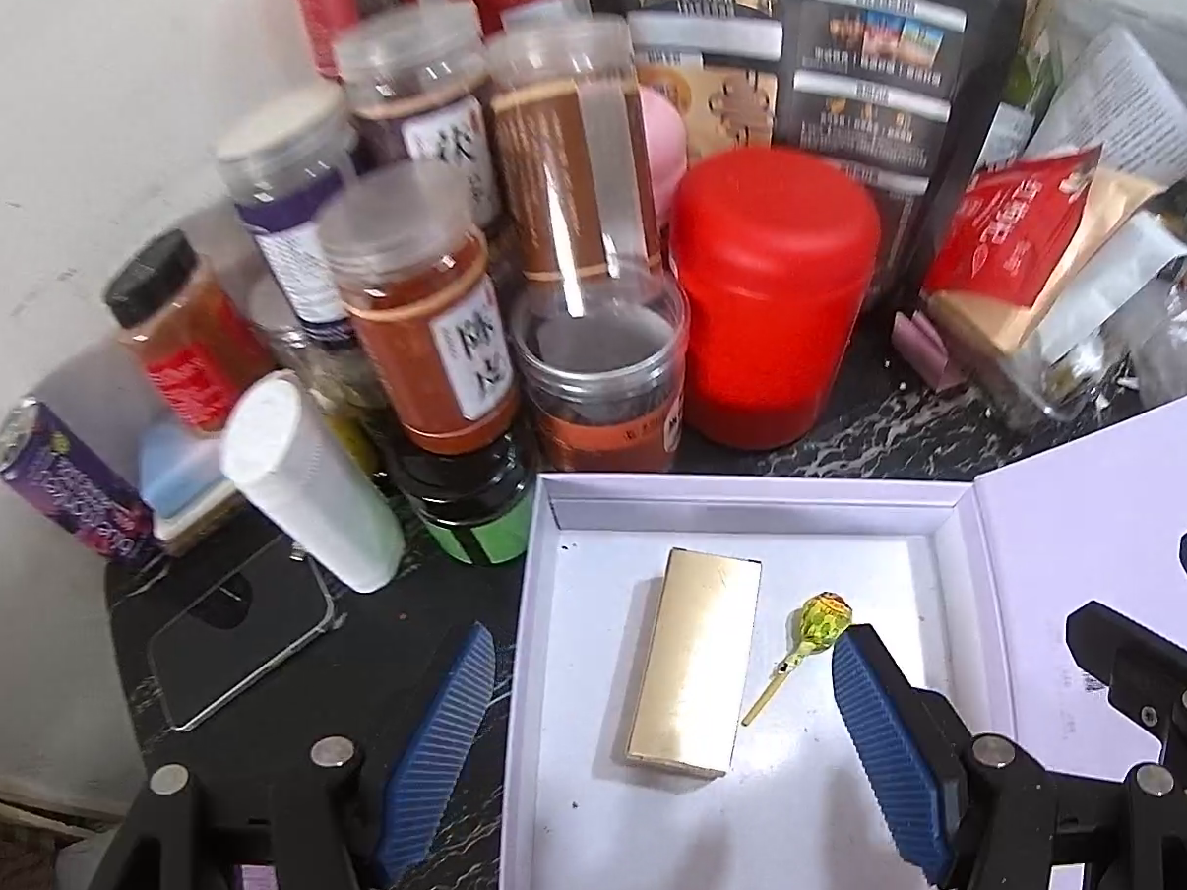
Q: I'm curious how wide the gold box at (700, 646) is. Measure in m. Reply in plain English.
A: To grasp the gold box at (700, 646), the gripper must open about 0.045 meters.
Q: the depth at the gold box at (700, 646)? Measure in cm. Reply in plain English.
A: The camera sees the gold box at (700, 646) at a depth of 25.6 centimeters.
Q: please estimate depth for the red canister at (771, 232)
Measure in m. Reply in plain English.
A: The red canister at (771, 232) lies at roughly 0.236 meters from the camera.
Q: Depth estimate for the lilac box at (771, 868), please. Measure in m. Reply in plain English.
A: Measured from the camera, the lilac box at (771, 868) is 0.236 meters away.
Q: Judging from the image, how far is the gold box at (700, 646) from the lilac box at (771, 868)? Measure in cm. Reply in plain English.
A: The Euclidean distance from the gold box at (700, 646) to the lilac box at (771, 868) measures 11.7 centimeters.
